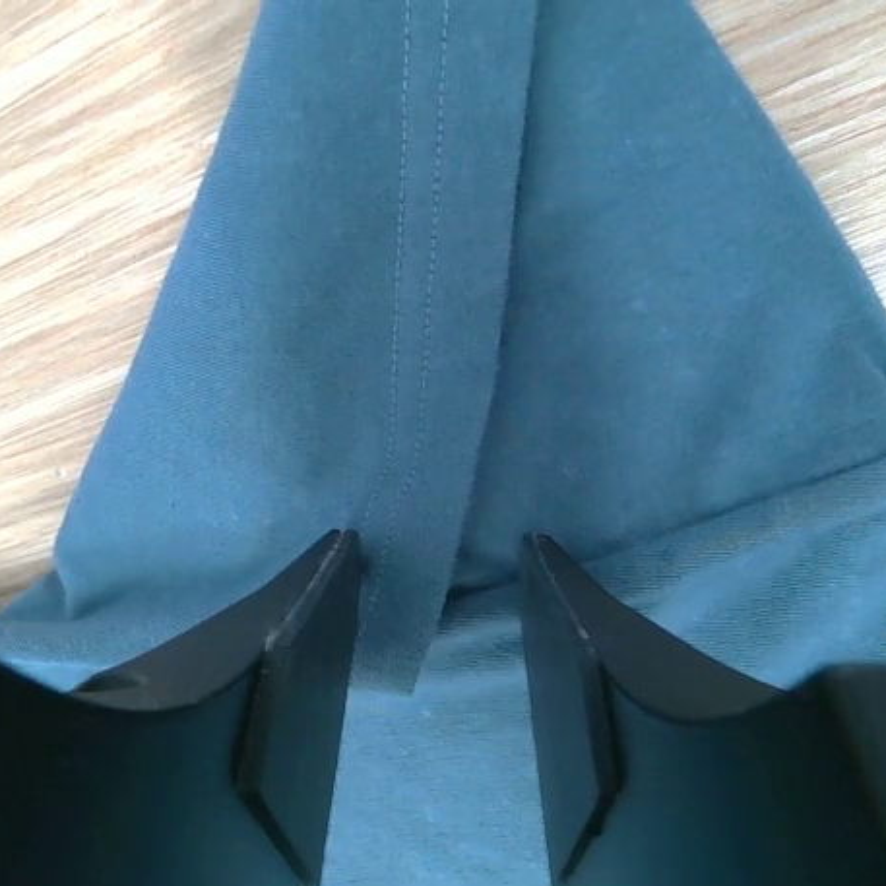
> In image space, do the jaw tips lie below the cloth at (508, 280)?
Yes
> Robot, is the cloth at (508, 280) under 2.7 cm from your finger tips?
No
